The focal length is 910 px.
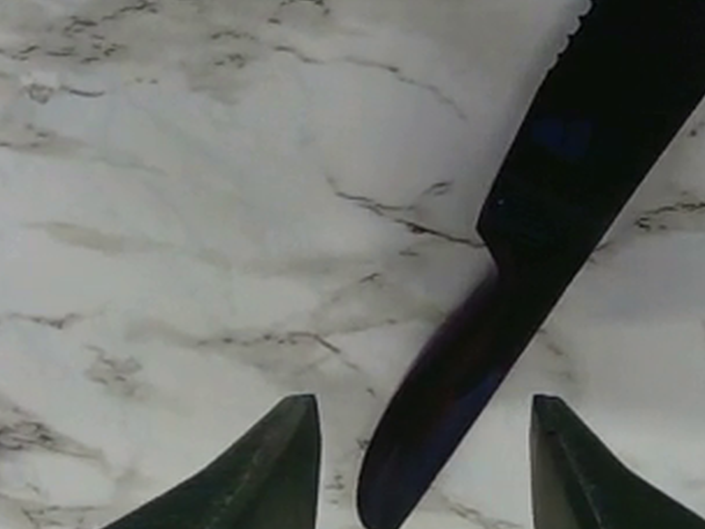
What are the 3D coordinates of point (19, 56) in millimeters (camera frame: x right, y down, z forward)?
(-52, -32, 151)

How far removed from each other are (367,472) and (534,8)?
12.0cm

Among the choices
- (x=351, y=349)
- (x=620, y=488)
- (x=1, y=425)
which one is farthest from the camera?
(x=1, y=425)

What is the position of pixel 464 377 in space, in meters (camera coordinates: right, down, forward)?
(0.022, 0.022, 0.173)

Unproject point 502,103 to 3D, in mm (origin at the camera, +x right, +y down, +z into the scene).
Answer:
(22, -23, 133)

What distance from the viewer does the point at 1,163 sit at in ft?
0.555

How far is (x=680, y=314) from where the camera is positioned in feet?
0.497

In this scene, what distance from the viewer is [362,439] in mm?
201

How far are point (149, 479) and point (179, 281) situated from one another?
80 mm

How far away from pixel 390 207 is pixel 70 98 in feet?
0.179

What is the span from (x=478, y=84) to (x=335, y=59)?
0.84 inches

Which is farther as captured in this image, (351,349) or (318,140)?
(351,349)

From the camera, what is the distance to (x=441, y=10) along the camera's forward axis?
125 mm

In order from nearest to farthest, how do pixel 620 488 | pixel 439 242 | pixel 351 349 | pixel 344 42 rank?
pixel 620 488
pixel 344 42
pixel 439 242
pixel 351 349

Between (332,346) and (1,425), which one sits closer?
(332,346)

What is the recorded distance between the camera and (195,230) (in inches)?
6.62

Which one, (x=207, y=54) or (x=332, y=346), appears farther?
(x=332, y=346)

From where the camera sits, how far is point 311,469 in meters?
0.137

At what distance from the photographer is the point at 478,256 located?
0.155 m

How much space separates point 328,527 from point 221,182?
0.112 meters

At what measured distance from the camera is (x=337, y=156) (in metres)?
0.148

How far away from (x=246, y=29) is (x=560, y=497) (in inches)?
3.13

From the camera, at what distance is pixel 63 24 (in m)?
0.144
